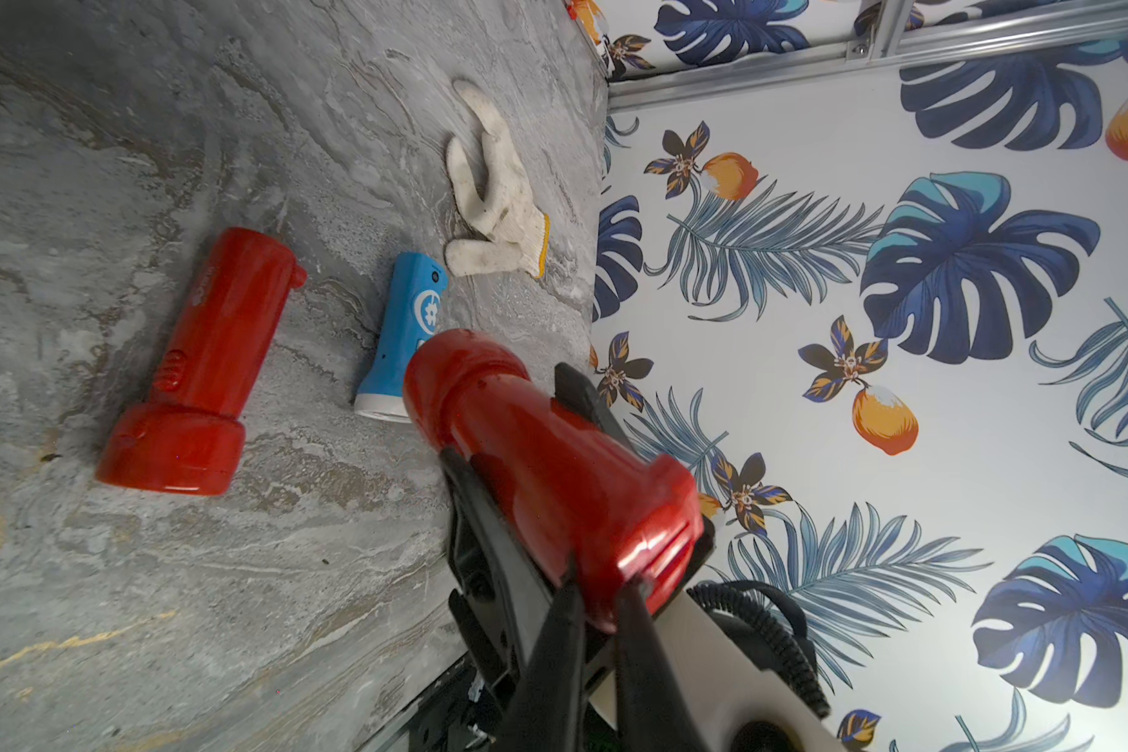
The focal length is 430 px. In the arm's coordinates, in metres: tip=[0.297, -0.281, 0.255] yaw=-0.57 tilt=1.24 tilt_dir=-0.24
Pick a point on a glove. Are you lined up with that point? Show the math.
Glove: pixel (504, 216)
Spot straight below the gripper: (50, 464)
Gap right in the picture ≈ 0.288 m
Gap up in the picture ≈ 0.134 m
Picture right, in the arm's axes = (cos(yaw), sin(yaw)) = (cos(-0.57), sin(-0.57)) = (0.842, -0.540)
Picture up, in the arm's axes = (-sin(yaw), cos(yaw)) = (0.540, 0.842)
Move = gap right × picture right + gap up × picture up = 0.288 × (0.842, -0.540) + 0.134 × (0.540, 0.842) = (0.315, -0.043) m
New position = tip + move = (0.297, -0.281) + (0.315, -0.043) = (0.612, -0.324) m
Distance to move = √(0.315² + (-0.043)²) = 0.318 m
Lined up (within 0.02 m)? 0.318 ≥ 0.02, so no
